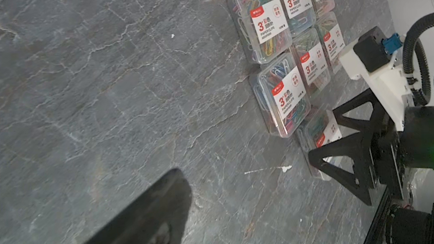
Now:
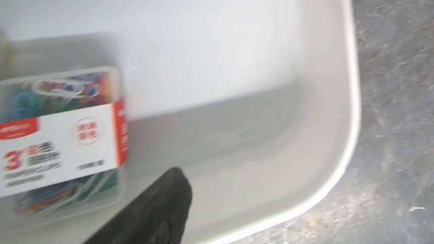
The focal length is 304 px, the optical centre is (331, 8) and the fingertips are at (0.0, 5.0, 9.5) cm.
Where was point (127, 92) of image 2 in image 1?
out of view
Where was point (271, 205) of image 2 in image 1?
out of view
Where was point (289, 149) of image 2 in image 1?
out of view
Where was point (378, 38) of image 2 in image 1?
[39, 24]
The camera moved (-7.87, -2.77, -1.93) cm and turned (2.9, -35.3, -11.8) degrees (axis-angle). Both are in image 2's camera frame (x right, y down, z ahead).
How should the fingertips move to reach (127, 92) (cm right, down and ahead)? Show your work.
In image 1: out of view, so can't triangulate
Depth: about 18.8 cm
Right of the camera: about -12.6 cm
Down from the camera: about 4.8 cm
From the fingertips = (right, down, depth) - fingertips = (-12.6, 4.8, 18.8) - (0.0, 5.0, 9.5) = (-12.6, -0.2, 9.3) cm
Between the fingers? no
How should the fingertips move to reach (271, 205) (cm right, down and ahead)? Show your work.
In image 1: out of view, so can't triangulate
Depth: about 16.4 cm
Right of the camera: about -3.2 cm
Down from the camera: about 10.0 cm
From the fingertips = (right, down, depth) - fingertips = (-3.2, 10.0, 16.4) - (0.0, 5.0, 9.5) = (-3.2, 5.0, 6.9) cm
Between the fingers? no
